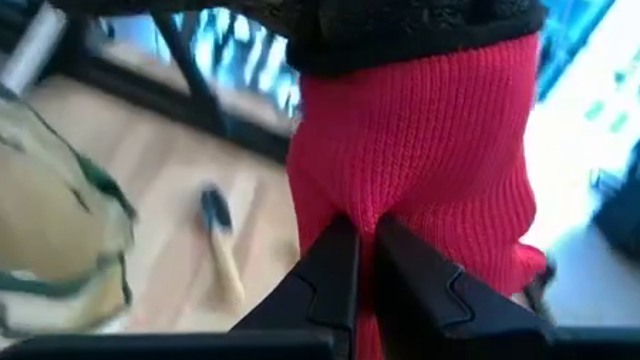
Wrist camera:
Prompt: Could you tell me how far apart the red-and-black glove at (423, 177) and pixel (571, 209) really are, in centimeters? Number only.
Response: 374.2

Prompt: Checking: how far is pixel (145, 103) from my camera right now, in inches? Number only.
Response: 25.8

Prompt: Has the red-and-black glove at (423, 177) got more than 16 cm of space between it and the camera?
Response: no

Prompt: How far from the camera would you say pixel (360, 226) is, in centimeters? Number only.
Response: 9.6

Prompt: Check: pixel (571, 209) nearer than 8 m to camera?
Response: yes

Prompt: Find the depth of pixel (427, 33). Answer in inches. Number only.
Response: 3.8

